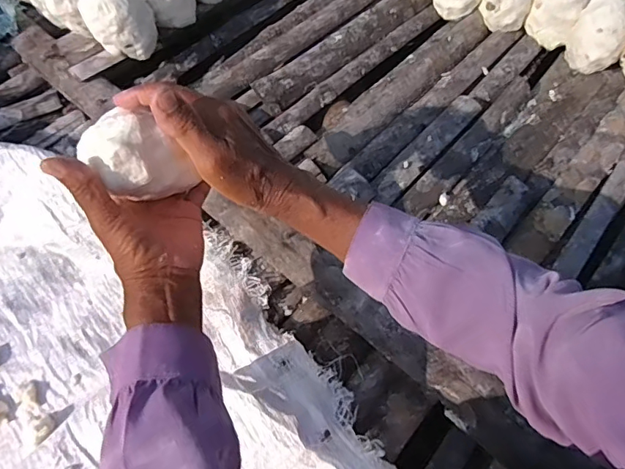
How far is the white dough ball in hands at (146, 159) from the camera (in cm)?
39.3
